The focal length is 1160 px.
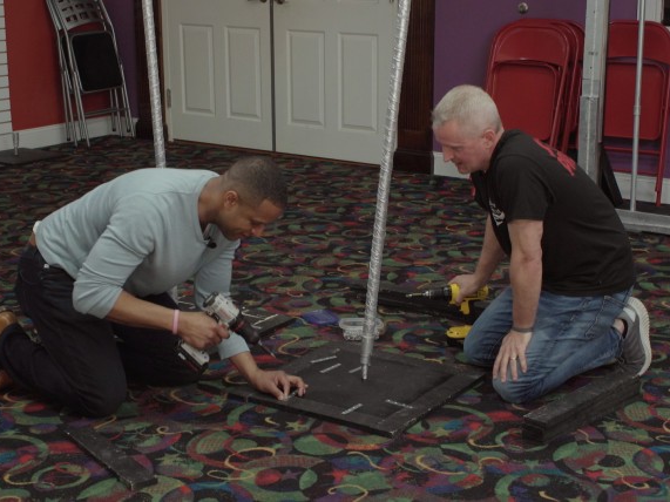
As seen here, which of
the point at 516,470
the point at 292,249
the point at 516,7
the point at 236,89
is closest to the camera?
the point at 516,470

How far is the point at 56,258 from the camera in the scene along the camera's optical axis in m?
3.51

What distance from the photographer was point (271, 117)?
7.78 meters

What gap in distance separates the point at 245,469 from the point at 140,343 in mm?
719

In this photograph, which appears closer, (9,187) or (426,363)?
(426,363)

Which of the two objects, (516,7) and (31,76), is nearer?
(516,7)

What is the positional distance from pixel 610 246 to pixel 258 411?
1244 millimetres

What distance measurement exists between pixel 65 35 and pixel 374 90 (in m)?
2.25

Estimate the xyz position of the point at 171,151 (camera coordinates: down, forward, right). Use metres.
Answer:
(-0.68, 7.95, -1.12)

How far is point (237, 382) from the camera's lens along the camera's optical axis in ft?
12.7

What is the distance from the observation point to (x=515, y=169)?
3492mm

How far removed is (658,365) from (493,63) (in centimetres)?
285

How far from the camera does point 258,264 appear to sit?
5291 mm

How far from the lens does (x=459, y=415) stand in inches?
142

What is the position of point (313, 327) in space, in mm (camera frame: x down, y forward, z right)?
(296, 4453, -81)

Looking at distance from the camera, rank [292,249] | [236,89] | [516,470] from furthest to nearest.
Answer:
[236,89], [292,249], [516,470]

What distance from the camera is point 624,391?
3660mm

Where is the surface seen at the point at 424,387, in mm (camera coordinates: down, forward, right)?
(448, 3787, 292)

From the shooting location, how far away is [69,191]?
6.79 metres

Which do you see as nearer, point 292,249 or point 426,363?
point 426,363

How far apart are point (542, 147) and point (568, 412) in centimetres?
83

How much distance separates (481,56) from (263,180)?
12.8ft

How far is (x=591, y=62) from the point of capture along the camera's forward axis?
549 cm
